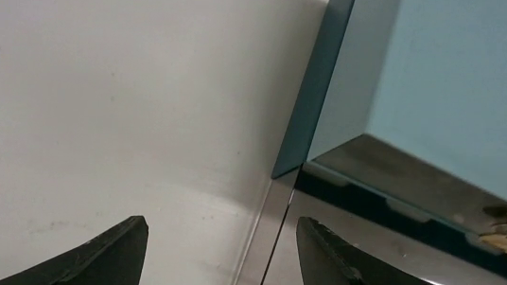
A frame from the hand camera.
Question: To put the box located at x=447, y=55 dead centre, is aiming the camera a bit more to the right the correct fix?
Answer: Yes

Question: Nudging the box located at x=447, y=55 so it sits further from the image's vertical centre line means moving it which way, right or left?
Answer: Right

